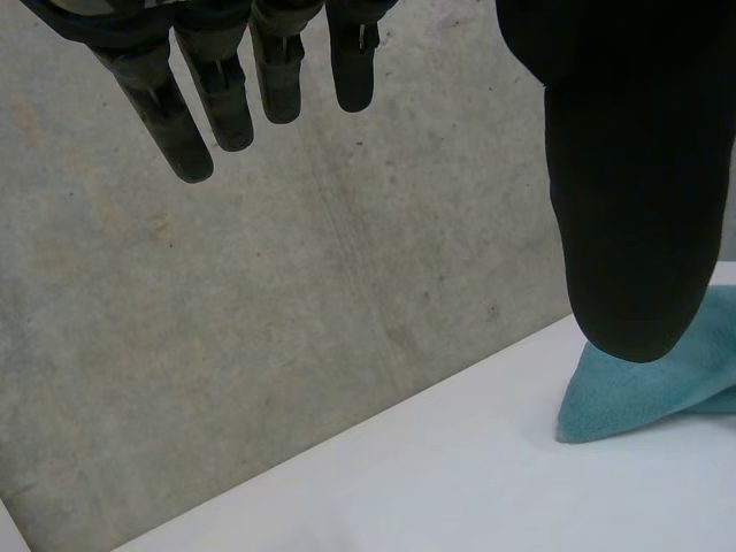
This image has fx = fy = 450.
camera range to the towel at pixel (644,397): 0.470 metres
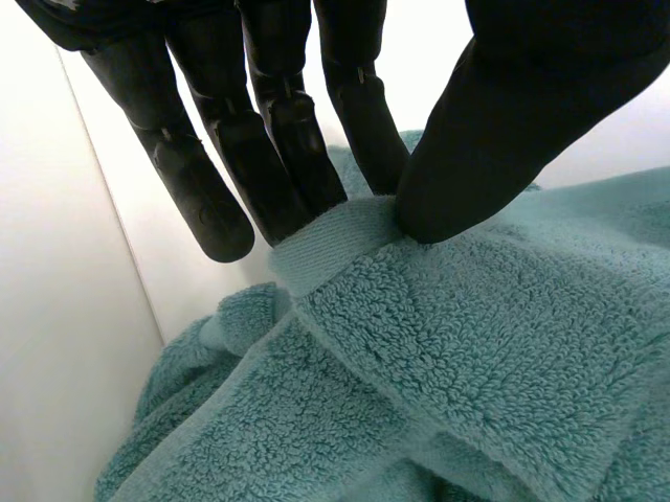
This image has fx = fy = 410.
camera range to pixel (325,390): 0.132 metres
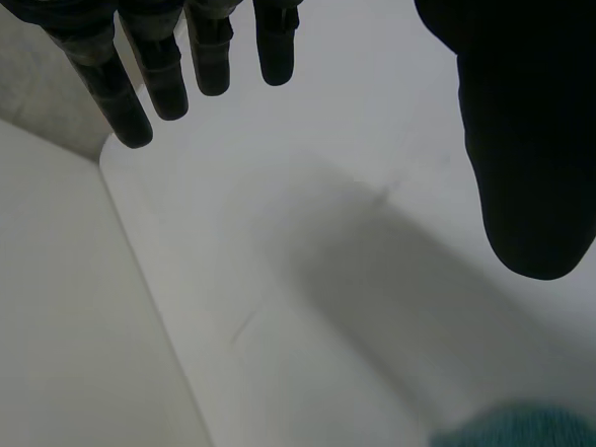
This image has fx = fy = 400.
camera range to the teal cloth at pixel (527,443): 0.190 metres
